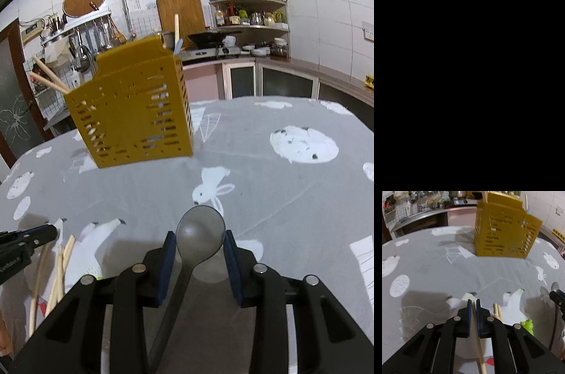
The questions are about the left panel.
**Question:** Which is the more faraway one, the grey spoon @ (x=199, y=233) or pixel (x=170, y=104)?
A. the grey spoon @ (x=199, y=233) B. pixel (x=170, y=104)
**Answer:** B

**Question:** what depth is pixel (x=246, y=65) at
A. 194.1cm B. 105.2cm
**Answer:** B

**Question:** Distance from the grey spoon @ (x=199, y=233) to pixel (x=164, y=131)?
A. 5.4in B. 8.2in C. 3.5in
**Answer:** A

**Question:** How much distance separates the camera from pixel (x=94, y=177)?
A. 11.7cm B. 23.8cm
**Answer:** B

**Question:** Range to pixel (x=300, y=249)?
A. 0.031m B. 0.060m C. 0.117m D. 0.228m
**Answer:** C

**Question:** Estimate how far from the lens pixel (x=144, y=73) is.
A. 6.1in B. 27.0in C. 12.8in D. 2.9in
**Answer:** A

